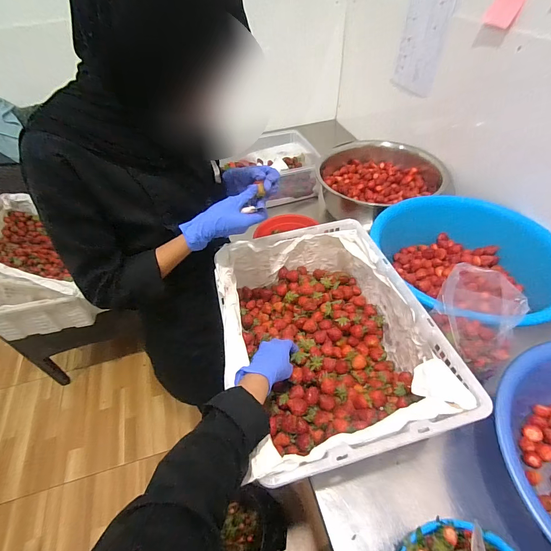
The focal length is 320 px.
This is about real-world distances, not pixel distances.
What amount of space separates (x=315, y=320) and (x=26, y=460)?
4.297 ft

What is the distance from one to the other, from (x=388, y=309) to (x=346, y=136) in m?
1.112

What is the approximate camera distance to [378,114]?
128.8 centimetres

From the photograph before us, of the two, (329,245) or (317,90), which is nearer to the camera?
(329,245)

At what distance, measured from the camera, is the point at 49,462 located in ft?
3.995

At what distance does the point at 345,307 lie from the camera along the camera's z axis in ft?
2.354

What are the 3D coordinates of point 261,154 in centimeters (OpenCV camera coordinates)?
(-5.5, -47.2, 127.2)

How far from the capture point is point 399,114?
1.190 meters

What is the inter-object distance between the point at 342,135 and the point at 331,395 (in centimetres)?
130.8

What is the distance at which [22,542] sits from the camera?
104.3 cm

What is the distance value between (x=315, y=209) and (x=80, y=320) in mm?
898

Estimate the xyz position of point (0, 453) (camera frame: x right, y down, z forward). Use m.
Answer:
(-1.079, 0.698, 1.245)

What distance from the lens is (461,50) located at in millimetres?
864

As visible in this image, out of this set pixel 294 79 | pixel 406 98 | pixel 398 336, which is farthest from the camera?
pixel 294 79

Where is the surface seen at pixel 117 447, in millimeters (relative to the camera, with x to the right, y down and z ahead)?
(-629, 684, 1269)

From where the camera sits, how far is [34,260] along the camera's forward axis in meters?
1.129

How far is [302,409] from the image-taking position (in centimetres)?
57.5

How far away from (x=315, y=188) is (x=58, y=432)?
1.387 m

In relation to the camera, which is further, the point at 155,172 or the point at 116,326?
the point at 116,326

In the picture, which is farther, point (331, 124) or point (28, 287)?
point (331, 124)

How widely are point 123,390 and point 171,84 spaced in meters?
1.292

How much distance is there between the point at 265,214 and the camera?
570mm

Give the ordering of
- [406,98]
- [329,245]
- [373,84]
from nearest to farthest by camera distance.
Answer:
[329,245] → [406,98] → [373,84]
